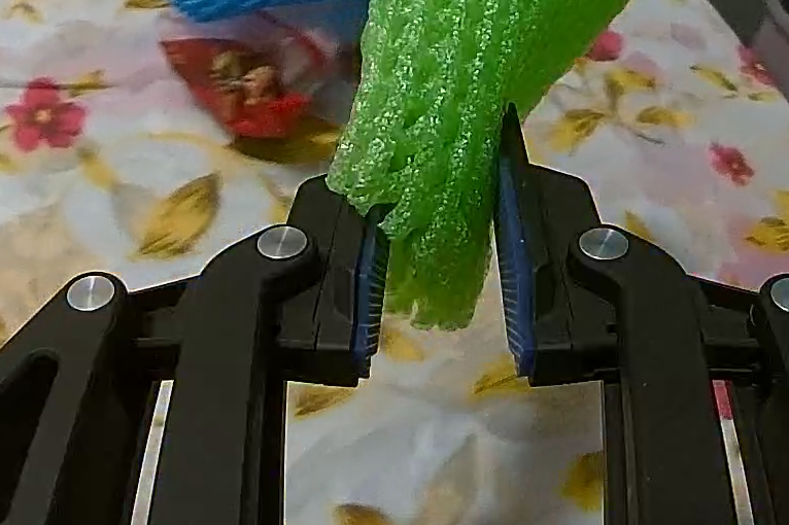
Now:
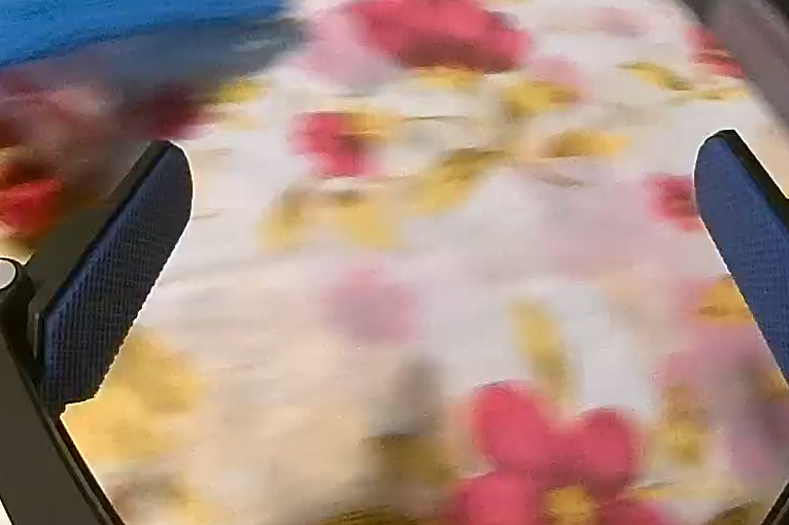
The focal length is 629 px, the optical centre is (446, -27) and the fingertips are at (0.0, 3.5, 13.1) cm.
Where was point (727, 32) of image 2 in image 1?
[763, 52]
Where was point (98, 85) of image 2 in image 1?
[328, 31]
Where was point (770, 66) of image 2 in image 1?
out of view
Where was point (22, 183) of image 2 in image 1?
[269, 101]
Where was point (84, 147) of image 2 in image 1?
[311, 77]
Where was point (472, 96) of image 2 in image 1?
[581, 74]
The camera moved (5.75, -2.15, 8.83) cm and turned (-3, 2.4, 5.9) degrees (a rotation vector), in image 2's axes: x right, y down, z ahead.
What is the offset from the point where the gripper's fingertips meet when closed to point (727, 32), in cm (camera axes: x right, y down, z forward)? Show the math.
In image 1: (763, 52)
Lens distortion: large, but it mostly cancels out here
Without the rotation = (763, 52) rotated by (3, -2.4, -5.9) degrees = (734, -13)
Parallax in y = -13 − 32 = -45 px
Pixels from centre = -13 − (-27) = 14 px
Depth = (focal length × move down − pixels from centre × move ahead) / parallax = (629 × (-2.15) − 14 × 8.83) / (-45) = (-1352.35 − 123.62) / (-45) = -1475.97 / (-45) = 32.8 cm
Right of the camera ≈ 15.8 cm
Down from the camera ≈ 3.3 cm
From the fingertips = (right, down, depth) − fingertips = (15.8, 3.3, 32.8) − (0.0, 3.5, 13.1) = (15.8, -0.2, 19.7) cm
Between the fingers? no
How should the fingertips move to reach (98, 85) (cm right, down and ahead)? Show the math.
In image 1: (328, 31)
Lens distortion: too large to triangulate
Estimated depth ≈ 19.2 cm
Right of the camera ≈ -12.1 cm
Down from the camera ≈ 3.9 cm
From the fingertips = (right, down, depth) − fingertips = (-12.1, 3.9, 19.2) − (0.0, 3.5, 13.1) = (-12.1, 0.4, 6.1) cm
Between the fingers? no
